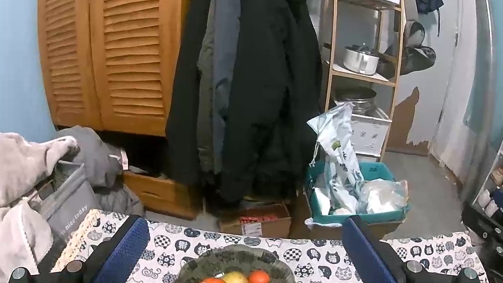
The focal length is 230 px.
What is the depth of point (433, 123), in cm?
153.1
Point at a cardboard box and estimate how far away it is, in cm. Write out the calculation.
Location: (269, 220)
Edges: (218, 220), (291, 220)
Span in the image = 291 - 218 = 73 px
Real span: about 29.6 cm
Distance = focal length * real span / span in the image = 230 * 29.6 / 73 = 93.3 cm
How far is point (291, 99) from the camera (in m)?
0.680
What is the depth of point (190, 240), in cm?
51.8
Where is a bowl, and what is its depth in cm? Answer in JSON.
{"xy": [241, 258], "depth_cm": 49.0}
